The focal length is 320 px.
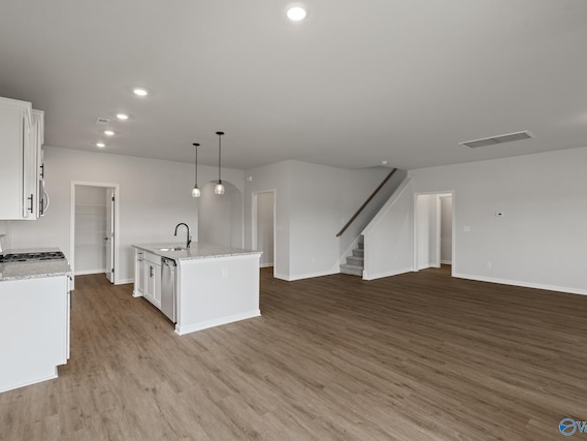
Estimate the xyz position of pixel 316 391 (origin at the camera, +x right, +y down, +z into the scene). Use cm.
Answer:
(17, 130, 246)

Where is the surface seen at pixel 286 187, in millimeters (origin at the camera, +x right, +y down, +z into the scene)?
(-147, -678, 6640)

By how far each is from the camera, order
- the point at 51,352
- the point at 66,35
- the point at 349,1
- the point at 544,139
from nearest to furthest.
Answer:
1. the point at 349,1
2. the point at 66,35
3. the point at 51,352
4. the point at 544,139

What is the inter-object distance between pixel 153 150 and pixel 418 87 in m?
4.60

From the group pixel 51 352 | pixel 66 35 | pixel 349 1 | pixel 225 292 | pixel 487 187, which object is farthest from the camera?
pixel 487 187

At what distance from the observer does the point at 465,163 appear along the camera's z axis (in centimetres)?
693

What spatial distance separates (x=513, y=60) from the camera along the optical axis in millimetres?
2508

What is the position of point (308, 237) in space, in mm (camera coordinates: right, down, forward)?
(335, 357, 6959)

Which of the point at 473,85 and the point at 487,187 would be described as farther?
the point at 487,187

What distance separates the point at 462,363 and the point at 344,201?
16.7 ft

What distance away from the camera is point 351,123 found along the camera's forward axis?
13.6 feet

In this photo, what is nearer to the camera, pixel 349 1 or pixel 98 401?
pixel 349 1

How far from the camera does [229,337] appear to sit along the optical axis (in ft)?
11.7

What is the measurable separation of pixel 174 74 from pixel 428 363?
3.41 m

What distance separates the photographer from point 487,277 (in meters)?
6.73

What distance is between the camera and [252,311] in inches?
170

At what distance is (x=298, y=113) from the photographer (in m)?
3.73

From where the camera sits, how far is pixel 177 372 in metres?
2.77

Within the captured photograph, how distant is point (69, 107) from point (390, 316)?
467 centimetres

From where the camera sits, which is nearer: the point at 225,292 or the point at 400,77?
the point at 400,77

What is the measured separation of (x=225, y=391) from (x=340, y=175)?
19.4ft

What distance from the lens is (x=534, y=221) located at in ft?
19.9

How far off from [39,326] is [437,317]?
172 inches
